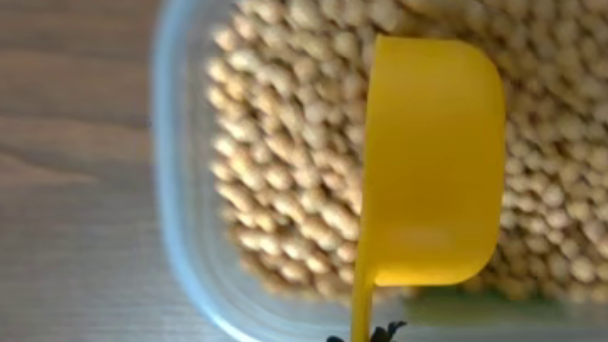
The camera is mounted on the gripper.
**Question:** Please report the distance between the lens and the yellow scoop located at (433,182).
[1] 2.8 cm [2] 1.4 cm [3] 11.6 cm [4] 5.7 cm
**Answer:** [3] 11.6 cm

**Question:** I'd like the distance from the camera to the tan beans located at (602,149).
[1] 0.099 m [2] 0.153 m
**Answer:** [2] 0.153 m

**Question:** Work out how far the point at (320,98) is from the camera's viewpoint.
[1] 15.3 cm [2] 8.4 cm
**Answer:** [1] 15.3 cm

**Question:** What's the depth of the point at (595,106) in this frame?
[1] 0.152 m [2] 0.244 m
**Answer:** [1] 0.152 m

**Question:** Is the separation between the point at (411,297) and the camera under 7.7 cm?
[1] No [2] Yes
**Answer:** [1] No

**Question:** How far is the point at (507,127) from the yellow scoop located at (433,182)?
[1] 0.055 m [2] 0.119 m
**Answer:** [1] 0.055 m

